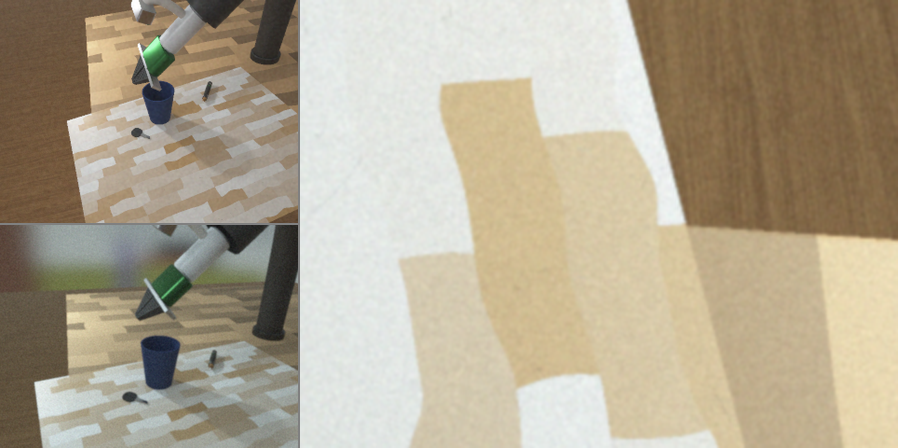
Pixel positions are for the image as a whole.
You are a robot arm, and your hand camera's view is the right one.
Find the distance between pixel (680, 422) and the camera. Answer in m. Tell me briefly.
It's 0.331 meters away.

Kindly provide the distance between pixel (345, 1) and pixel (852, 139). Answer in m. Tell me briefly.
It's about 1.240 meters.

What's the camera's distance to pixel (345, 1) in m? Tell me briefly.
About 0.351 meters.

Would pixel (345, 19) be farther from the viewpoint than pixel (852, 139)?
Nope

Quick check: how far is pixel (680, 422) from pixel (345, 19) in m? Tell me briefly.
approx 0.123 meters

